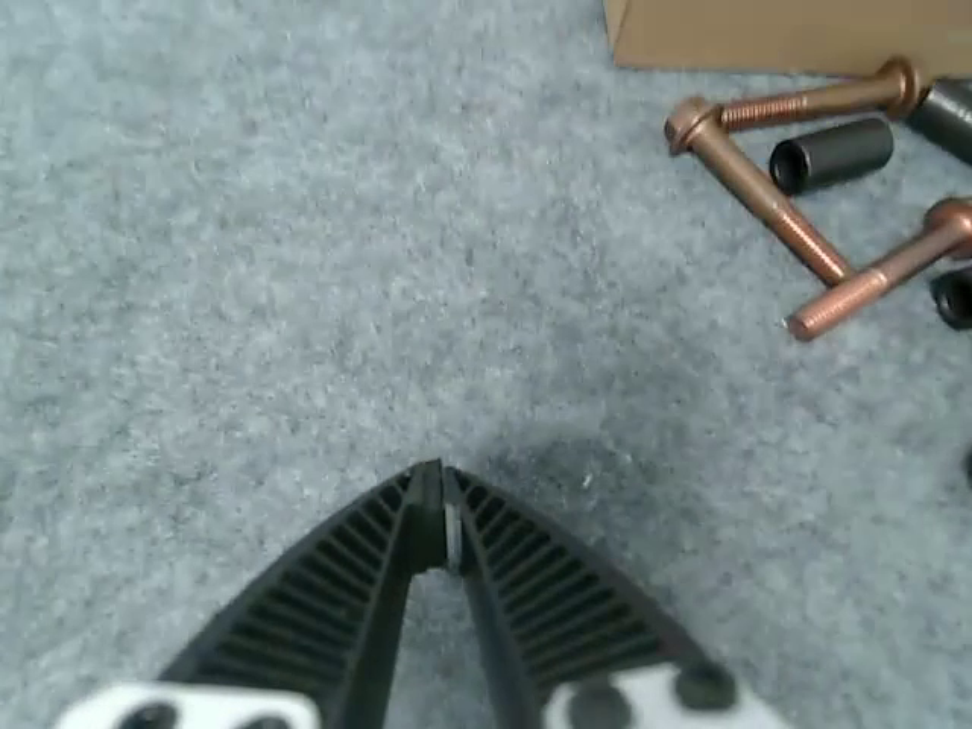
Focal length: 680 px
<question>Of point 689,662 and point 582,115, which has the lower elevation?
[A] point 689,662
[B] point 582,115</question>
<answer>B</answer>
